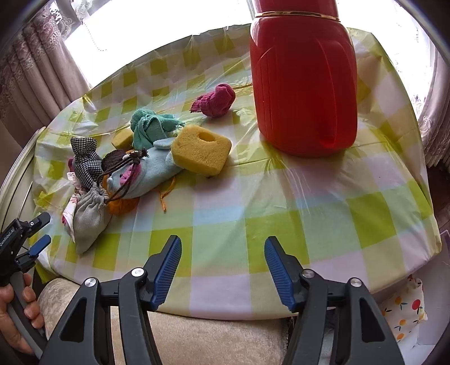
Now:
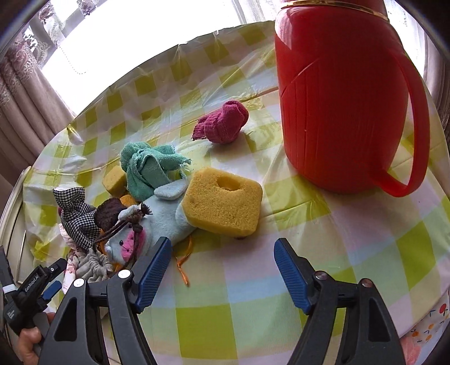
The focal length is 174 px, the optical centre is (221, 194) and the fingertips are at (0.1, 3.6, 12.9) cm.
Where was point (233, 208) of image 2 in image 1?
[206, 152]
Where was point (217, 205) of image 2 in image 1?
[195, 148]
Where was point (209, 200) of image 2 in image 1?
[190, 144]
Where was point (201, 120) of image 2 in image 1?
[199, 98]
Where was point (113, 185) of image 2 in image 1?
[121, 142]
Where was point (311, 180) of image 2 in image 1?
[274, 144]
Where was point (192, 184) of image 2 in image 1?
[181, 134]
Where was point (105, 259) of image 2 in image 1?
[104, 192]
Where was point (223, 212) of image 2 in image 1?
[198, 153]
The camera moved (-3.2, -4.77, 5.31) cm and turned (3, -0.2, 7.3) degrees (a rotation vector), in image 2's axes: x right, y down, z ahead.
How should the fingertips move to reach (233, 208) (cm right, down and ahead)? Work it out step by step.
In image 1: (206, 152)
Lens distortion: small
Corrected for the turn = (206, 152) rotated by (-3, 0.2, -7.3) degrees = (202, 164)
Parallax in y = 164 - 208 = -44 px
Pixels from centre = 164 - 194 = -30 px
Depth = (focal length * move down - pixels from centre * move ahead) / parallax = (174 * (-4.77) - (-30) * 5.31) / (-44) = (-829.98 - (-159.3)) / (-44) = -670.68 / (-44) = 15.2 cm
Right of the camera = (x - centre x) * depth / focal length = (233 - 221) * 15.2 / 174 = 1.0 cm
Down from the camera = (y - centre y) * depth / focal length = (208 - 194) * 15.2 / 174 = 1.2 cm
Offset = (right, down, depth) - fingertips = (1.0, 1.2, 15.2) - (0.1, 3.6, 12.9) = (0.9, -2.4, 2.3) cm
Between the fingers? no
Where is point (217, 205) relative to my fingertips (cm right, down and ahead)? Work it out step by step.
In image 1: (195, 148)
Lens distortion: small
Corrected for the turn = (195, 148) rotated by (-3, 0.2, -7.3) degrees = (191, 161)
Parallax in y = 161 - 205 = -44 px
Pixels from centre = 161 - 194 = -33 px
Depth = (focal length * move down - pixels from centre * move ahead) / parallax = (174 * (-4.77) - (-33) * 5.31) / (-44) = (-829.98 - (-175.23)) / (-44) = -654.75 / (-44) = 14.9 cm
Right of the camera = (x - centre x) * depth / focal length = (217 - 221) * 14.9 / 174 = -0.3 cm
Down from the camera = (y - centre y) * depth / focal length = (205 - 194) * 14.9 / 174 = 0.9 cm
Offset = (right, down, depth) - fingertips = (-0.3, 0.9, 14.9) - (0.1, 3.6, 12.9) = (-0.4, -2.7, 2.0) cm
Between the fingers? no
